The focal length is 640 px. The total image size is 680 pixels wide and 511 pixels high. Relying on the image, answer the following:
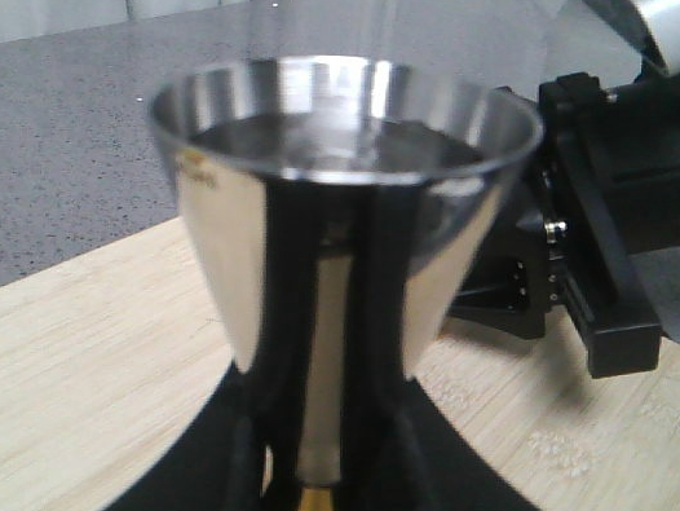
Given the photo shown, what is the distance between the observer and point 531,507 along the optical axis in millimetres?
69

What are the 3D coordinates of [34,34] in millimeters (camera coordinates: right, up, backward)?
(-264, 191, -537)

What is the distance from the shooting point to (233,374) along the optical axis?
0.305 ft

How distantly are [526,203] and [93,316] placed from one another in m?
0.162

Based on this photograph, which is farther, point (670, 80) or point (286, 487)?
point (670, 80)

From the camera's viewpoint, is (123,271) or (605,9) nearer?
(605,9)

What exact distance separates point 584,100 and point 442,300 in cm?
16.8

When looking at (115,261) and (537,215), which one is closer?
(537,215)

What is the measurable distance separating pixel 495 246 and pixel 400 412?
135 mm

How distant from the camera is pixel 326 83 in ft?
0.327

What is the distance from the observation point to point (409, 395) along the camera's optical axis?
0.296 feet

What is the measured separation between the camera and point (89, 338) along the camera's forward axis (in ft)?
0.761

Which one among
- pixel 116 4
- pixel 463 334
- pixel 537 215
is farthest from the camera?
pixel 116 4

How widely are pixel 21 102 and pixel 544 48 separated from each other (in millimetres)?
494

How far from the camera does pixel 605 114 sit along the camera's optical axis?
22.1 cm

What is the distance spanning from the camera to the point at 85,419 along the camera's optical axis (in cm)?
20.4

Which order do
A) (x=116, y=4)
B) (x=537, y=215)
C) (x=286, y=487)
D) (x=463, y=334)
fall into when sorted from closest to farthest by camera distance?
1. (x=286, y=487)
2. (x=537, y=215)
3. (x=463, y=334)
4. (x=116, y=4)

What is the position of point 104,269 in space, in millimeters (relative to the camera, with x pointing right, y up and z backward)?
(-98, -6, -263)

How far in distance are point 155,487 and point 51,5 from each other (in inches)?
22.45

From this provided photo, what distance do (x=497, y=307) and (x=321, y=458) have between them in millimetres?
155

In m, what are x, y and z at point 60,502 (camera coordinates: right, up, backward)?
(-0.078, -0.068, -0.181)

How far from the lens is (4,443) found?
0.194 metres

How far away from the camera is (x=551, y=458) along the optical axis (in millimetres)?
210
